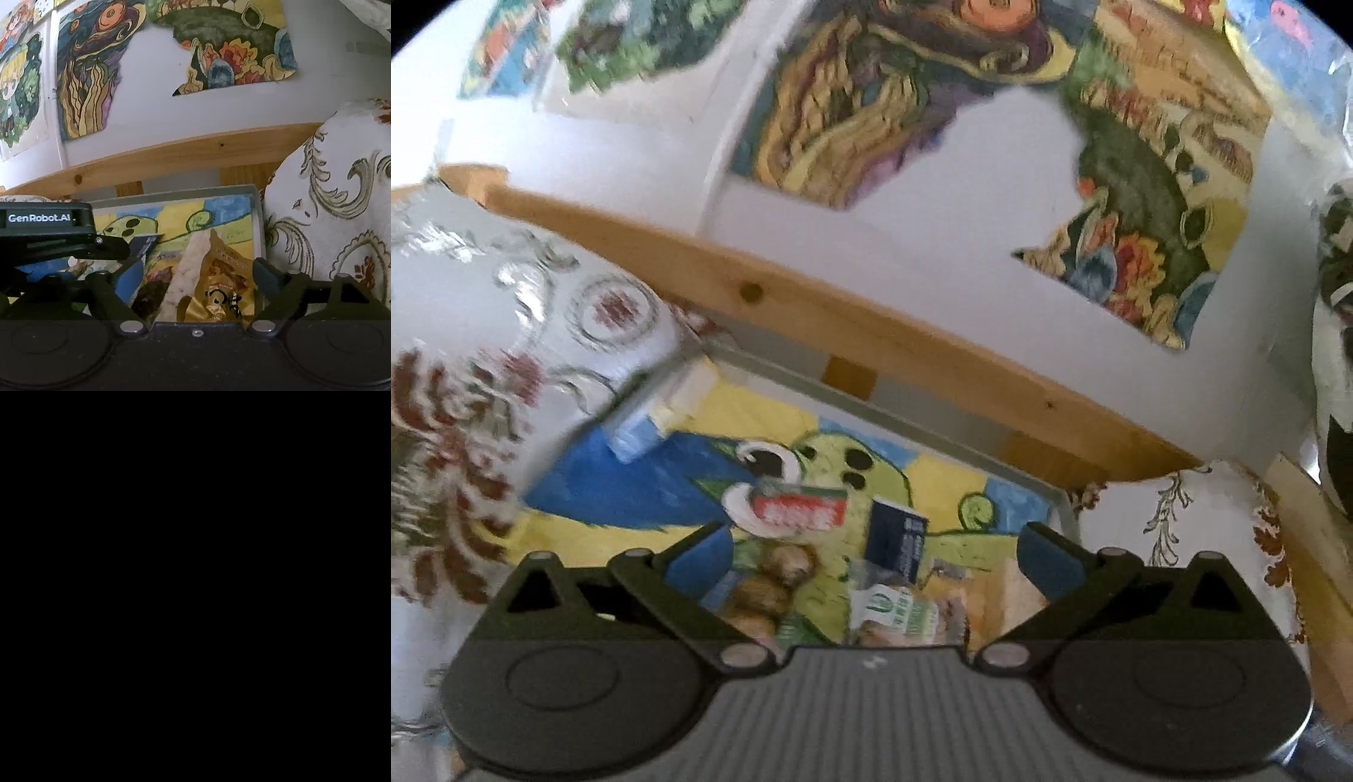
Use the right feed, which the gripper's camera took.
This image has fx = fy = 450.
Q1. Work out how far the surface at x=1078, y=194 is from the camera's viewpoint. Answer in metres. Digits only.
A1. 0.375

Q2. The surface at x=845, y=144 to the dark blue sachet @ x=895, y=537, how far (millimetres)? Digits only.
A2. 355

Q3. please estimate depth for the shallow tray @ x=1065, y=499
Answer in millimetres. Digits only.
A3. 377

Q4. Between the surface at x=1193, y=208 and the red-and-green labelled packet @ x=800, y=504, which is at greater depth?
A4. surface at x=1193, y=208

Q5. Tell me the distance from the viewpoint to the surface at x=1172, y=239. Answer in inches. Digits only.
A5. 15.0

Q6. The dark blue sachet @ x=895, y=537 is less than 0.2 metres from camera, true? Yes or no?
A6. No

